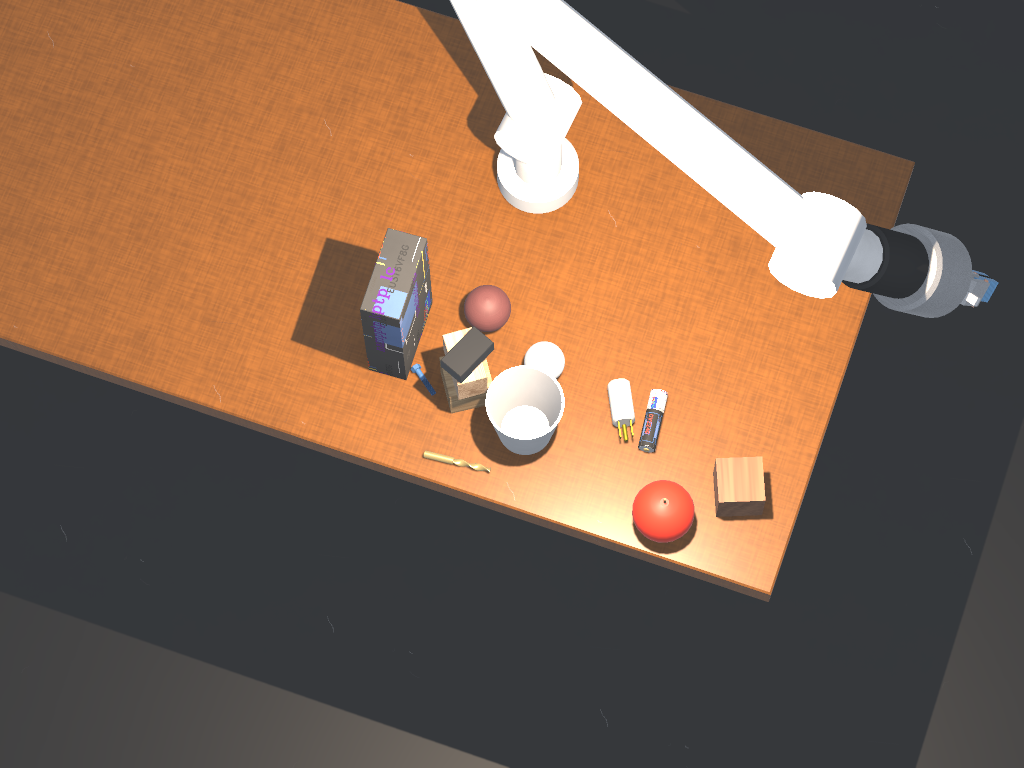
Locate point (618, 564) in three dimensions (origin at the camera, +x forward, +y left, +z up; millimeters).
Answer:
(3704, -140, -237)

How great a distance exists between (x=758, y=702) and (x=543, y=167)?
0.970 metres

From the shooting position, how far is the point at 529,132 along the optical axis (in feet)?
9.427

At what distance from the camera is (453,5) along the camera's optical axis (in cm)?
270.9

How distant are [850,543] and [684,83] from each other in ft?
2.311

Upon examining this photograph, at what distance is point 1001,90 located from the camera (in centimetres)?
394.4

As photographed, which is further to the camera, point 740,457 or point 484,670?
point 484,670

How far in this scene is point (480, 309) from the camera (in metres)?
2.944

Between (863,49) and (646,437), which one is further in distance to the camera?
(863,49)

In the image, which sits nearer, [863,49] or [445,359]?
[445,359]

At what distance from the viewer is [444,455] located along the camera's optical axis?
2.930 meters

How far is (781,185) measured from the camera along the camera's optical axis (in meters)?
2.574

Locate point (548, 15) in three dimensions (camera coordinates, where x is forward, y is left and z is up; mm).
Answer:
(2607, -34, 340)

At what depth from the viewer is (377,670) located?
365.6 cm

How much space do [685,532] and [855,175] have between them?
0.457 meters

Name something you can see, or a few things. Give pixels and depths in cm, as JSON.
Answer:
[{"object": "cup", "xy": [525, 408], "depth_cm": 295.1}]

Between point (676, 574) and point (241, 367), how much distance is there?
36.26 inches

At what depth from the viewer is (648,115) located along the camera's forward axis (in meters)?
2.588
